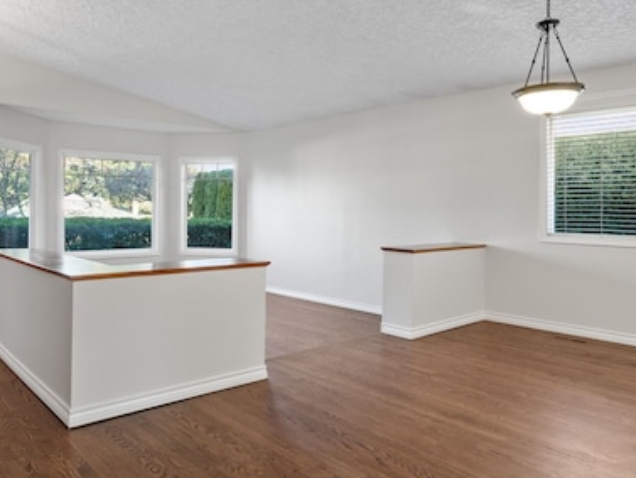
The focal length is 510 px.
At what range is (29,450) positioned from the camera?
2.49m

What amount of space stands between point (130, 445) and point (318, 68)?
4074 millimetres

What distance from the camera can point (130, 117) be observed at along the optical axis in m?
6.90

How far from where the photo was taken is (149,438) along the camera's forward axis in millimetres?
2680

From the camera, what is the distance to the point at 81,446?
255 cm

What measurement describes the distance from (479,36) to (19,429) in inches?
172

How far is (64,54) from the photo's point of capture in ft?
18.5

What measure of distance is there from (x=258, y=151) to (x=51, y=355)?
5287 mm

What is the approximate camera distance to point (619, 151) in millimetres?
4885

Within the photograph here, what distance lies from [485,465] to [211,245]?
253 inches

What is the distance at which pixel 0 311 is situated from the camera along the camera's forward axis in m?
3.98

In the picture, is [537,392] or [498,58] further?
[498,58]

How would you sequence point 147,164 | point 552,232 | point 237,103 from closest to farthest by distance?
point 552,232
point 237,103
point 147,164

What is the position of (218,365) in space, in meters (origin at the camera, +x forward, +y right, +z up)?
(3.41, -0.67, -0.84)

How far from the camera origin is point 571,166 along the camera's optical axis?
203 inches

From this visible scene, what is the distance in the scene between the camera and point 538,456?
8.71 ft

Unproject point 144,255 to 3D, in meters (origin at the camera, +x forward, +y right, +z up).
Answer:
(8.14, -2.84, -0.27)

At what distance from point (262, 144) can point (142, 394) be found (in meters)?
5.29

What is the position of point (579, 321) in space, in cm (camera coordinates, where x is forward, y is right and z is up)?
(509, 246, -77)

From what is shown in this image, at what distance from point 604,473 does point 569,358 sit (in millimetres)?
1971

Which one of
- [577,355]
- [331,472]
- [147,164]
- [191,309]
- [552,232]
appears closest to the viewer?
[331,472]

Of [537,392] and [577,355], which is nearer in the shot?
[537,392]

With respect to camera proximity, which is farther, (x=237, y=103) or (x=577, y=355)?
(x=237, y=103)
